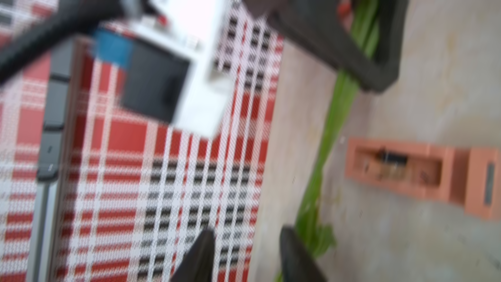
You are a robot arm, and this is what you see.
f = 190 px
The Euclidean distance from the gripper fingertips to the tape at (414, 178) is 16.7 centimetres.
